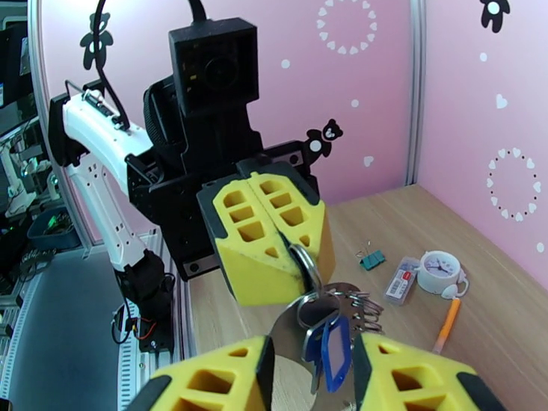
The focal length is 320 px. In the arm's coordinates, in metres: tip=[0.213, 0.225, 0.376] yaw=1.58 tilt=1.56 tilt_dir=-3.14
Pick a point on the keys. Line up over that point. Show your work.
Keys: pixel (320, 329)
Going straight down, the gripper lands: below the picture
Error right in the picture ~ 0.002 m
Error up in the picture ~ 0.019 m
Picture right, in the arm's axes = (cos(yaw), sin(yaw)) = (cos(1.58), sin(1.58)) = (-0.009, 1.000)
Picture up, in the arm's axes = (-sin(yaw), cos(yaw)) = (-1.000, -0.009)
Move = error right * picture right + error up * picture up = 0.002 * (-0.009, 1.000) + 0.019 * (-1.000, -0.009) = (-0.019, 0.002) m
Goal = tip + move = (0.213, 0.225) + (-0.019, 0.002) = (0.194, 0.227) m
Length of the move = sqrt((-0.019)**2 + 0.002**2) = 0.019 m
Already lined up (within 0.02 m)? 0.019 < 0.02, so yes
